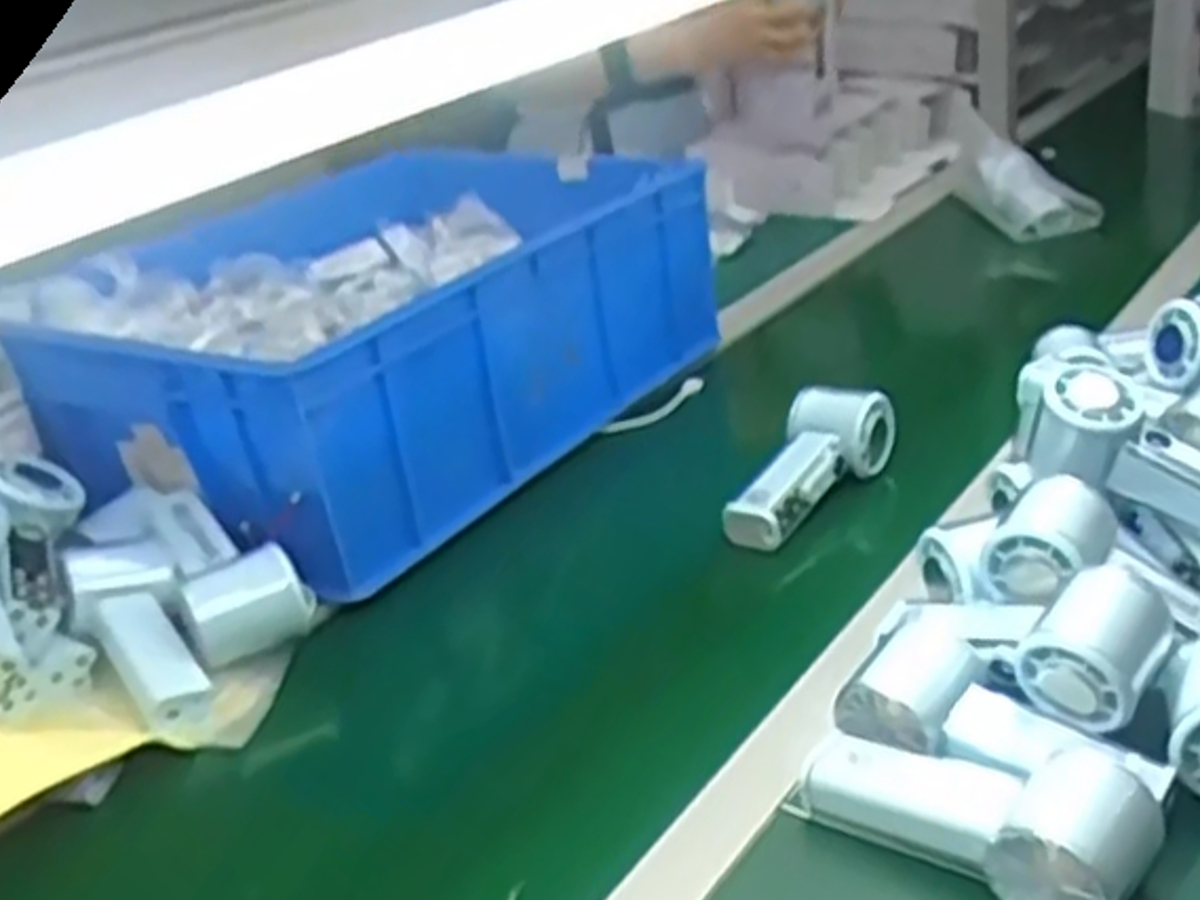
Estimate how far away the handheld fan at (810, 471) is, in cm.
86.6
